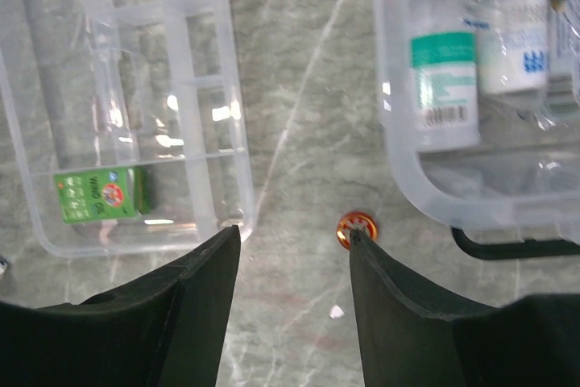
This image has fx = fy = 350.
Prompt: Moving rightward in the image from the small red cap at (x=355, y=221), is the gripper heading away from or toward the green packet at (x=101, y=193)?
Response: Away from.

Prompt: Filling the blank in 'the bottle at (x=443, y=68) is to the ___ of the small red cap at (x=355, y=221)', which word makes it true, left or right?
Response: Right.

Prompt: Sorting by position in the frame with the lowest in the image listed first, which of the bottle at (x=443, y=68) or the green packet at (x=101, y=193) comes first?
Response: The green packet.

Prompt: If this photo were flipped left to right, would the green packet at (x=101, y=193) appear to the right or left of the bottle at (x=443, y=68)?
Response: Right.

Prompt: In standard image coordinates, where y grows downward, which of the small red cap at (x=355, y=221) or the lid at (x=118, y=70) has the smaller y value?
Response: The lid.

